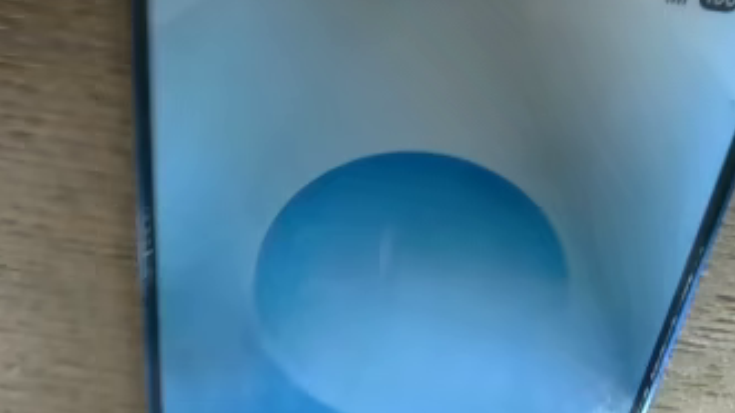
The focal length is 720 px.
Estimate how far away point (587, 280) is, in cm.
10.0
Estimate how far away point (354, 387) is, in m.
0.11
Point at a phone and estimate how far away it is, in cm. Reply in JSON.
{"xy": [456, 87], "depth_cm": 8.8}
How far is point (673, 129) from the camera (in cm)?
8.9
